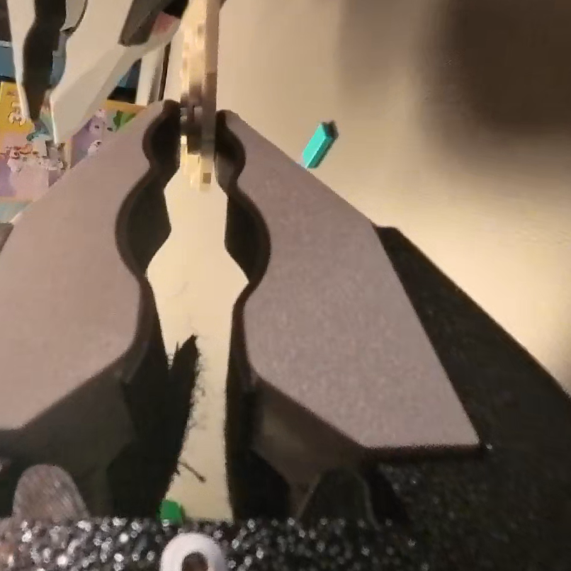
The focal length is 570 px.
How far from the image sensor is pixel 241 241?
4.02 inches

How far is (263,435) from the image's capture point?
7.8 centimetres

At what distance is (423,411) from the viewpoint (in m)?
0.075

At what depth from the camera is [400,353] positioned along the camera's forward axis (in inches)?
3.17

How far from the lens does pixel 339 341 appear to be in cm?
8.1

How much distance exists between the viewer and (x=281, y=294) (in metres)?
0.085

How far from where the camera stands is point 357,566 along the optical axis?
5.8 centimetres
